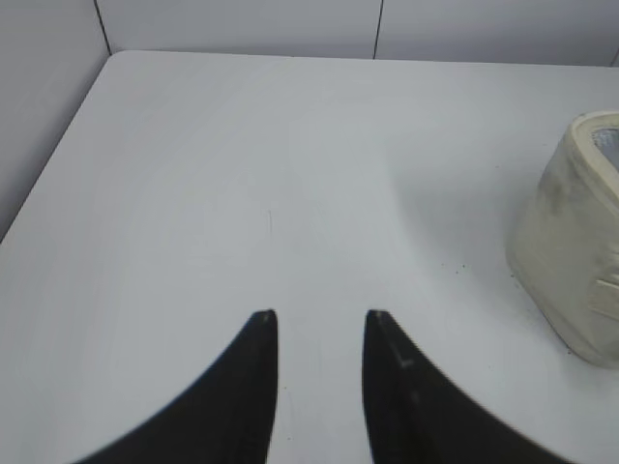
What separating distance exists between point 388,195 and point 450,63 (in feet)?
1.000

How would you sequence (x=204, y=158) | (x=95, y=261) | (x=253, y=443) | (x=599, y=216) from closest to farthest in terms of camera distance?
(x=253, y=443) → (x=599, y=216) → (x=95, y=261) → (x=204, y=158)

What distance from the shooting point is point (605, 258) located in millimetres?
330

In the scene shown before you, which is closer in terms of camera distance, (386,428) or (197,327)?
(386,428)

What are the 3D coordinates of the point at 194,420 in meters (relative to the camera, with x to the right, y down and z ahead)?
(-0.017, 0.031, 0.071)

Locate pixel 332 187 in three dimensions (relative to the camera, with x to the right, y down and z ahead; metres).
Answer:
(0.024, -0.031, 0.506)

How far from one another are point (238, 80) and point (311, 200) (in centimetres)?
24.2

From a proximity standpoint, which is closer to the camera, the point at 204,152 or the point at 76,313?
the point at 76,313

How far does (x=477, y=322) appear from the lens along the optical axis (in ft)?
1.325

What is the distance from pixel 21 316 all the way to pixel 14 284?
0.035 meters

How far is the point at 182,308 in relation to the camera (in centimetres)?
39.7

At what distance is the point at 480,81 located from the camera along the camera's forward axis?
0.665 m

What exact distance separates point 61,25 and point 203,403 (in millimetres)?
608

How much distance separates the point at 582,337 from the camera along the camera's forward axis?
0.370 m

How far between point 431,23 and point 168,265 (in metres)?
0.526

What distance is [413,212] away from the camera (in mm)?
488

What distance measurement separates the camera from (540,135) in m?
0.584

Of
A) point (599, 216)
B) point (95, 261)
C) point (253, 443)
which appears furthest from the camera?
point (95, 261)

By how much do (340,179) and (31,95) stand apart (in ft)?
1.111

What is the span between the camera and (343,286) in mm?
421

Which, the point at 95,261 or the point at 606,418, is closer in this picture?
the point at 606,418

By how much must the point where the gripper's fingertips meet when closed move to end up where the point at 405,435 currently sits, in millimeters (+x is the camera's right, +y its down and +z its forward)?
(12, -1, -45)

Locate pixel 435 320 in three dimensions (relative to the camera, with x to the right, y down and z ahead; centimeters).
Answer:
(10.6, 8.8, 40.2)

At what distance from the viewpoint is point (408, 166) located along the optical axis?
1.757ft

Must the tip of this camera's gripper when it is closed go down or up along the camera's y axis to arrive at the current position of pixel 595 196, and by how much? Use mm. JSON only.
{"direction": "up", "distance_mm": 49}

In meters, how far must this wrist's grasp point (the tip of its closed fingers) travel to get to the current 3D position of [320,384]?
0.256

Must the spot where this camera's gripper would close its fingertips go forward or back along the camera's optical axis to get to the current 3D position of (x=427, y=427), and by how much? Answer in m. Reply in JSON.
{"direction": "back", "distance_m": 0.050}
